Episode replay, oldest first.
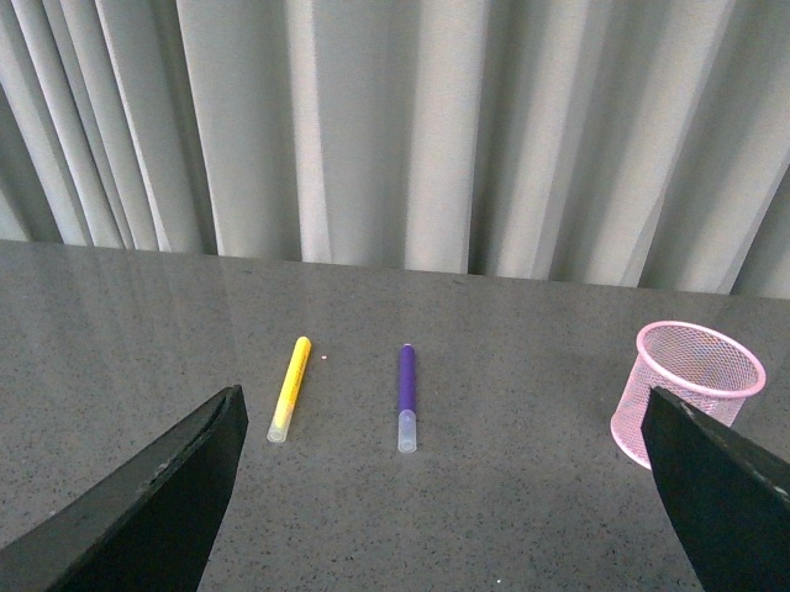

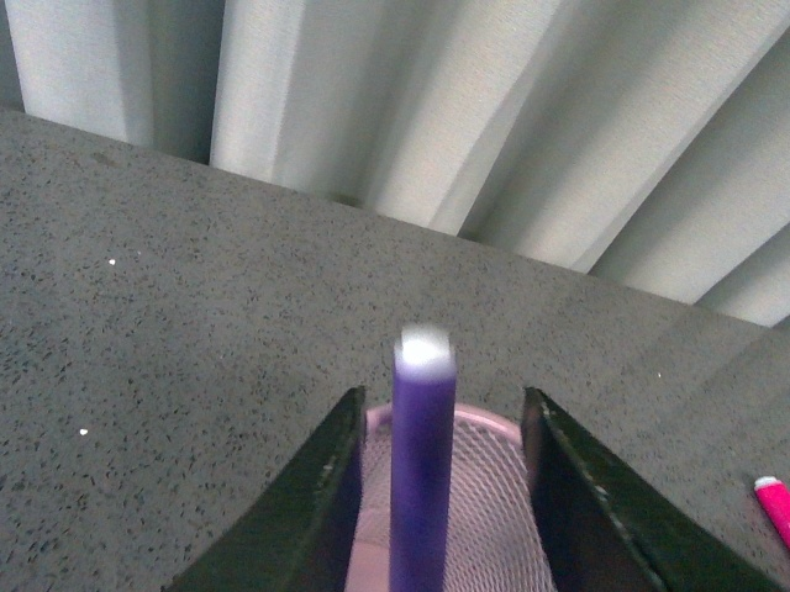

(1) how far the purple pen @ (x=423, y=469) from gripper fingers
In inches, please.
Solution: approx. 0.7 in
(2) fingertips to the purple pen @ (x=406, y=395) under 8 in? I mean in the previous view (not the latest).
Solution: no
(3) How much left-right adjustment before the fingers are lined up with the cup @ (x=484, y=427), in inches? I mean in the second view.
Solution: right by 0.6 in
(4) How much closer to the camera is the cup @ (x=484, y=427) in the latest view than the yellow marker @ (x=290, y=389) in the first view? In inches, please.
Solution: 12.7 in
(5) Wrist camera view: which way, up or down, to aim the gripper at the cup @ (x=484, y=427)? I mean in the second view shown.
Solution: down
